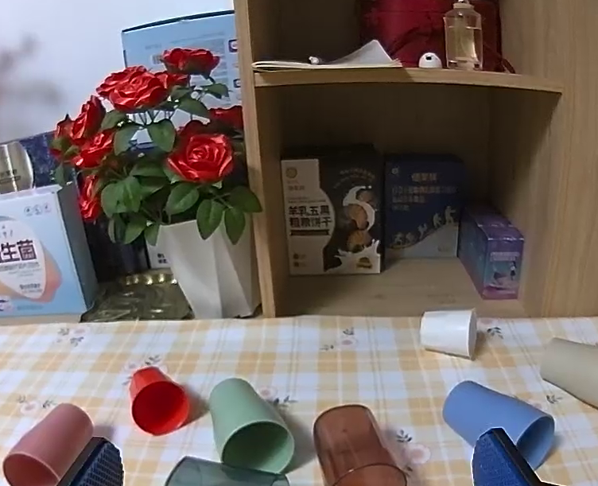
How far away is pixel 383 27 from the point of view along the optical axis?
777 millimetres

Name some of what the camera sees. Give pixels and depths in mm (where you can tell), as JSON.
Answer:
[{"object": "pink cup", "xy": [48, 449], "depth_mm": 396}, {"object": "blue cup", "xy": [498, 421]}, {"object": "brown see-through cup", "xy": [358, 461]}, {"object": "white cup", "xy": [449, 332], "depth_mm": 599}, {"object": "beige cup", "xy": [586, 374], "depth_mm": 485}, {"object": "green cup", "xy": [250, 425]}]

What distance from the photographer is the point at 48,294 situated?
2.780 ft

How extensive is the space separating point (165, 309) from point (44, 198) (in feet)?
0.98

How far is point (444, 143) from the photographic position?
96.4 centimetres

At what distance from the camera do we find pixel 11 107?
1015 millimetres

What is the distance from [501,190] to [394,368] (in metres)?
0.47

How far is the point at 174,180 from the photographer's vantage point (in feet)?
2.07

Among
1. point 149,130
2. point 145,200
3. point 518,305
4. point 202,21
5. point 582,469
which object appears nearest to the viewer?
point 582,469

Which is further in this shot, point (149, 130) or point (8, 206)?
point (8, 206)

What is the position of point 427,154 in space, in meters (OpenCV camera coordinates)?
(0.256, -0.182, 0.959)

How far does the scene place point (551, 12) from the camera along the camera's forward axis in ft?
1.90

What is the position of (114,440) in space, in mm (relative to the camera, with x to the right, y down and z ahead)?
(-211, 218, 497)

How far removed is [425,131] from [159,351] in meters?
0.66

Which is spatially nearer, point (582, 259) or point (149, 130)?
point (149, 130)

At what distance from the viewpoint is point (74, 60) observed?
973 mm

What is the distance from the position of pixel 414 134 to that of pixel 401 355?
0.51 meters

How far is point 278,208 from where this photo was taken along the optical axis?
2.653 feet
